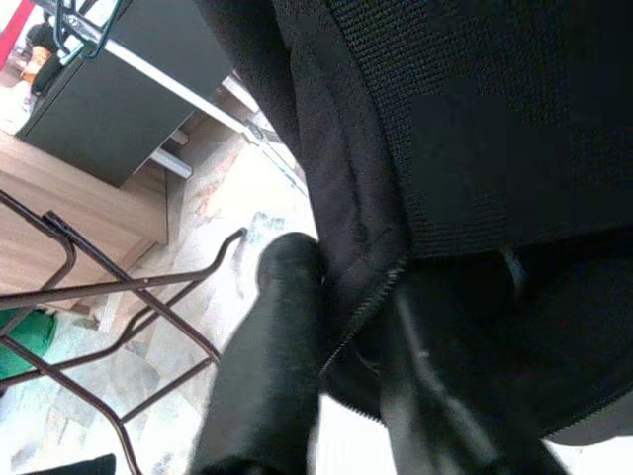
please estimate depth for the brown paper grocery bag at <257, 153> no brown paper grocery bag in view
